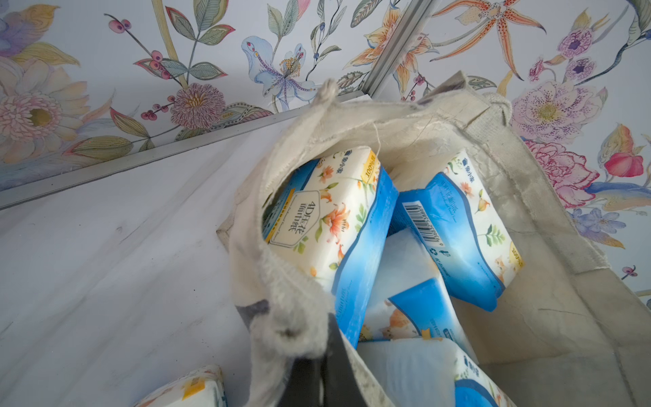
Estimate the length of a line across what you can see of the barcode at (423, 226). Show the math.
True size ≈ 4.1 cm
Edges: (410, 202), (433, 243)
Size in the image = √((433 − 410)² + (243 − 202)²) = 47 px
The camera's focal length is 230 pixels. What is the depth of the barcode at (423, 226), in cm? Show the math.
Depth = focal length × true size / size in the image = 230 × 4.1 / 47 = 20.1 cm
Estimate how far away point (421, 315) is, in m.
0.18
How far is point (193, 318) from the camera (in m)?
0.28
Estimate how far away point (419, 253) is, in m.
0.19
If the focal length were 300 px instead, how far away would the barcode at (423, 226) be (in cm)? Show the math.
Depth = focal length × true size / size in the image = 300 × 4.1 / 47 = 26.2 cm
